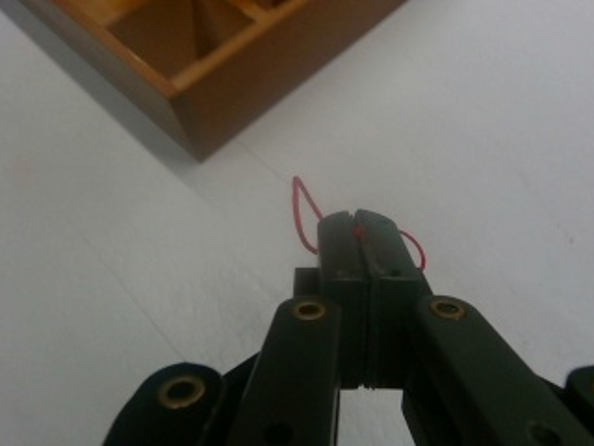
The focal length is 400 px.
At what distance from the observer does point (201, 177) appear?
0.217 m

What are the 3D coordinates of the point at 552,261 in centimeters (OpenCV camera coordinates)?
(12.0, 1.8, 18.3)

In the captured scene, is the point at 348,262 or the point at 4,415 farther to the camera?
the point at 4,415

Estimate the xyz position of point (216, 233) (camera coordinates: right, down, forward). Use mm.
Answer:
(-40, 5, 202)

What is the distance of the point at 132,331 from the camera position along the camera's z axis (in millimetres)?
184

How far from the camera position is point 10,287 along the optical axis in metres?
0.199

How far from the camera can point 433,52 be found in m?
0.247

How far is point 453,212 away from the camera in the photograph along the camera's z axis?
198mm

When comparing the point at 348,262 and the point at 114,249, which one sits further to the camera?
the point at 114,249

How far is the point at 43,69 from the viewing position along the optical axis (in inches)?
10.38

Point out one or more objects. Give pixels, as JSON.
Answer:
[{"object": "red string", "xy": [307, 216]}]

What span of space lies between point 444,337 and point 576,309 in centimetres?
14.9

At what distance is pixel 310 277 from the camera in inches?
3.72

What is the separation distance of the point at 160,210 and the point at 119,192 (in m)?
0.027

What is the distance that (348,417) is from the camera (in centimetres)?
16.1

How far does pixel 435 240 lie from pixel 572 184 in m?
0.081

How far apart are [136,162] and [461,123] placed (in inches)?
7.15

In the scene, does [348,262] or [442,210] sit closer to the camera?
[348,262]
